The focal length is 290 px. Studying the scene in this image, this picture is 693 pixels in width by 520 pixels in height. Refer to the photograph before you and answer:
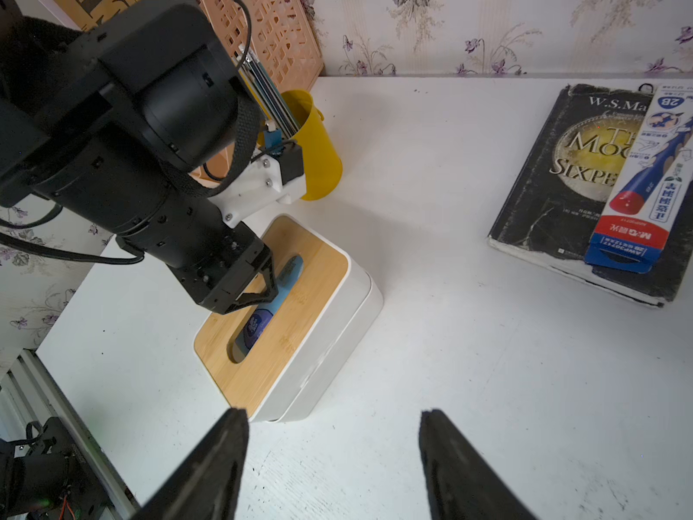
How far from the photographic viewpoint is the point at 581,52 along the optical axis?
41.0cm

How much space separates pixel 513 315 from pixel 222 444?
31.4cm

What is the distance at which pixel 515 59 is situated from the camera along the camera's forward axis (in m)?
0.448

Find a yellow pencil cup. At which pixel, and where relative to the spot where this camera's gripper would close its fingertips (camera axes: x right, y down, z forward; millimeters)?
[316, 144], offset (-36, -198, 303)

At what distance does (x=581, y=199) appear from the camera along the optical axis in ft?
1.063

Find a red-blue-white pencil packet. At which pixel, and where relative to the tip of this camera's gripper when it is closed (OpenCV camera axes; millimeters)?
(647, 180), offset (289, -120, 199)

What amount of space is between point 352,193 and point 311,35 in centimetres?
32.6

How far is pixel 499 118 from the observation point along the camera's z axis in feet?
1.364

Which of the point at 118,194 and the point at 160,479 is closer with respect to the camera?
the point at 118,194

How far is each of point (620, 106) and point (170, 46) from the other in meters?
0.452

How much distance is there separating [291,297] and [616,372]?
0.298 meters

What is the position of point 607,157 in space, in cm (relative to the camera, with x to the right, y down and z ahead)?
(28.0, -10.4, 33.3)

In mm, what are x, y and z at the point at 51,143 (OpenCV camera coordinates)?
(-141, -52, 129)

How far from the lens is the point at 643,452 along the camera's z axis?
251mm

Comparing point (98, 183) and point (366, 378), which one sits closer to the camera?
point (98, 183)

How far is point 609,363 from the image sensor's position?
10.99 inches

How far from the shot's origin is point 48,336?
0.545 meters

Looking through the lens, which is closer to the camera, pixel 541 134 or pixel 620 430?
pixel 620 430

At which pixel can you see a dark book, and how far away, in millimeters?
[575,189], 331 millimeters

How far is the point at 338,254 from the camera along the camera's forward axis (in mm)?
276

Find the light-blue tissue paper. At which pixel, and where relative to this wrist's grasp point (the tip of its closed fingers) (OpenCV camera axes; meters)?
[256,326], offset (-0.084, 0.011, 0.189)
